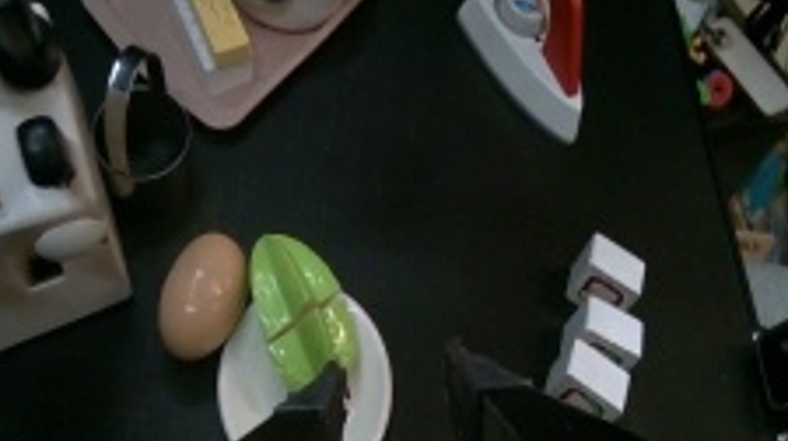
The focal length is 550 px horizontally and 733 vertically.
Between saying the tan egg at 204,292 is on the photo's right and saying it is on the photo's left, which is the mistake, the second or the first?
the first
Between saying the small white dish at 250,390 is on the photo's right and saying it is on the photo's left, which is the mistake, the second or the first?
the first
